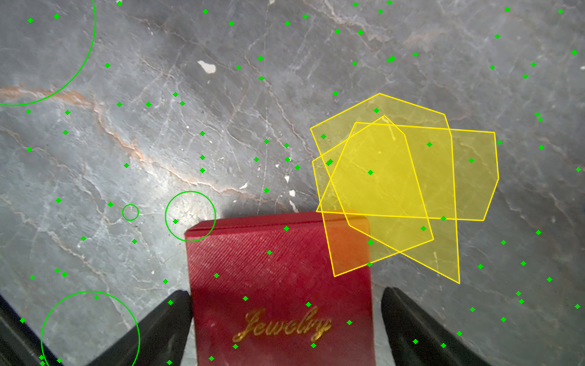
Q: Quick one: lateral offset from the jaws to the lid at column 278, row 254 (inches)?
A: 0.2 to the left
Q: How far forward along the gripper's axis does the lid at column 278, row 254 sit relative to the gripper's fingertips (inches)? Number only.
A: 0.2
